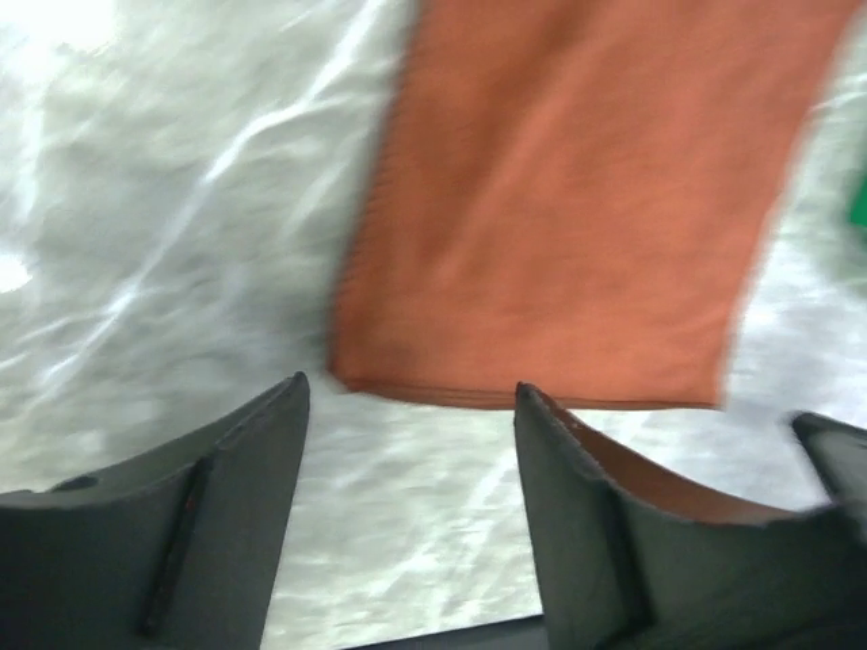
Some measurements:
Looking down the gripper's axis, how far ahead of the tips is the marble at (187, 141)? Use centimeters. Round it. 6
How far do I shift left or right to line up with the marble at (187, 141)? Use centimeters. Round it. 7 to the left
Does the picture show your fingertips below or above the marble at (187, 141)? below
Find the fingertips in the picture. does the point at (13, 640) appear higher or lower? lower
